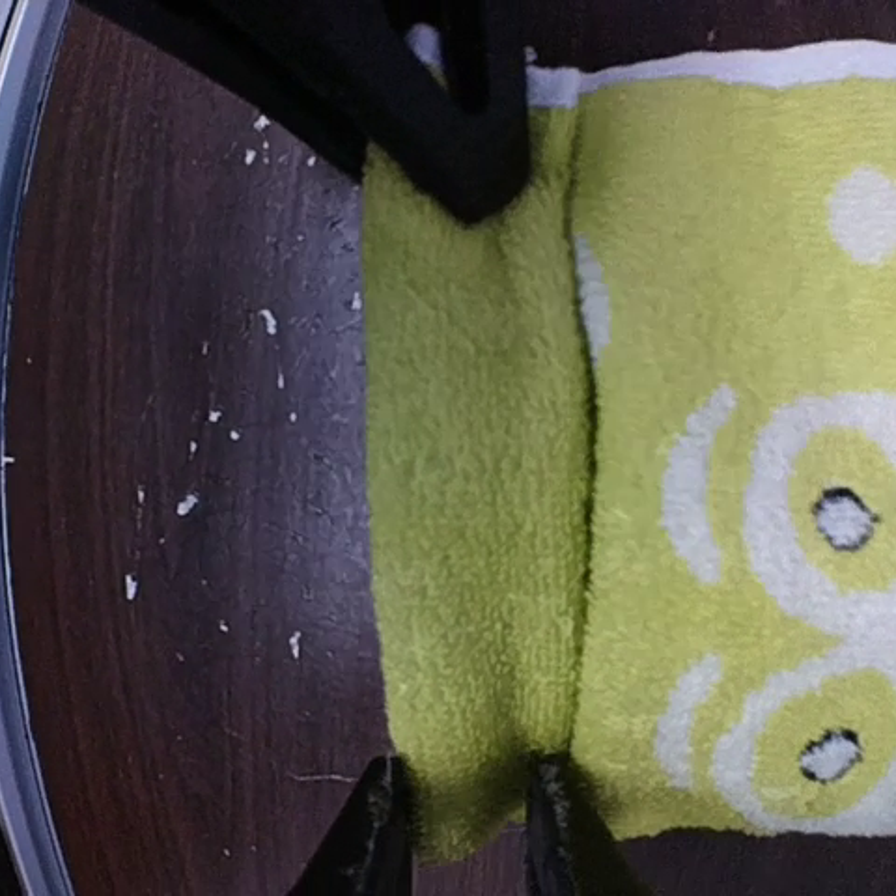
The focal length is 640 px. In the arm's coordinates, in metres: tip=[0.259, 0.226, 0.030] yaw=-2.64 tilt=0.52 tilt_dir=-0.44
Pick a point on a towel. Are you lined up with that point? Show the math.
Towel: pixel (706, 409)
Going straight down, the gripper lands at: (467, 783)
Error right in the image ≈ 0.035 m
Error up in the image ≈ 0.060 m
Image right, in the arm's axes = (cos(yaw), sin(yaw)) = (cos(-2.64), sin(-2.64)) = (-0.877, -0.481)
Image up, in the arm's axes = (-sin(yaw), cos(yaw)) = (0.481, -0.877)
Move = error right * image right + error up * image up = 0.035 * (-0.877, -0.481) + 0.060 * (0.481, -0.877) = (-0.002, -0.069) m
Target = tip + move = (0.259, 0.226) + (-0.002, -0.069) = (0.257, 0.157) m
Length of the move = sqrt((-0.002)^2 + (-0.069)^2) = 0.069 m
Lined up (within 0.02 m)? 0.069 >= 0.02, so no
